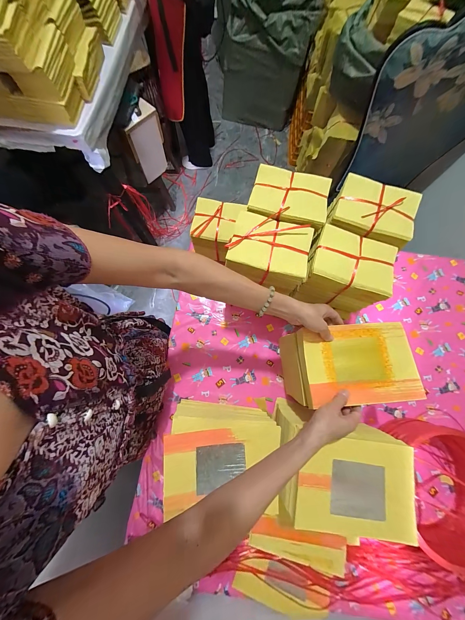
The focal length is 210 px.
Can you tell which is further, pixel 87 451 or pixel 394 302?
pixel 394 302

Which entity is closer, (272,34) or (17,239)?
(17,239)

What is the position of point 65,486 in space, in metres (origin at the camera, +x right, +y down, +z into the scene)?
(-0.156, 0.165, 0.201)

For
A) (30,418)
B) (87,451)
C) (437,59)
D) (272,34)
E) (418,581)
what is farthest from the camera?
(272,34)

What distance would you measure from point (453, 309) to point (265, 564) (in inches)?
35.42

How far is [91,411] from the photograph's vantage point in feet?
0.805

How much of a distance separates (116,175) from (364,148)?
1.392 m

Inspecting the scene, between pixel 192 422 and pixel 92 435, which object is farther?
pixel 192 422

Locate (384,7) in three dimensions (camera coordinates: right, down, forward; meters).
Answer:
(0.559, -1.114, 0.789)

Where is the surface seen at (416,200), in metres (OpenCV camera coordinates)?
(0.391, -0.233, 0.455)

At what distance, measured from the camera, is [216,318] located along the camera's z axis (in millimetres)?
669

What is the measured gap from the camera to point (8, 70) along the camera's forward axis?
0.596 meters

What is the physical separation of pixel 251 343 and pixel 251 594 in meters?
0.588

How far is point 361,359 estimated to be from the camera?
45.1 centimetres

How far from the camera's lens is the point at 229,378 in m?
0.630

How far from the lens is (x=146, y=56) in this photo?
1.432 meters

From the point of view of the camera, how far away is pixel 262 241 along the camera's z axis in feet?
1.438

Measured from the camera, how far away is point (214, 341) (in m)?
0.654

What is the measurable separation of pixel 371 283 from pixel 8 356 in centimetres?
53.0

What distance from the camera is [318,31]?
3.836ft

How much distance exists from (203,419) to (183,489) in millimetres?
139

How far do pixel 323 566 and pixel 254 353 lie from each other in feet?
1.700

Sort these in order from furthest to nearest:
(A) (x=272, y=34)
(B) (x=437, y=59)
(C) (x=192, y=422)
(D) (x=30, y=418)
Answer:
(A) (x=272, y=34)
(B) (x=437, y=59)
(C) (x=192, y=422)
(D) (x=30, y=418)
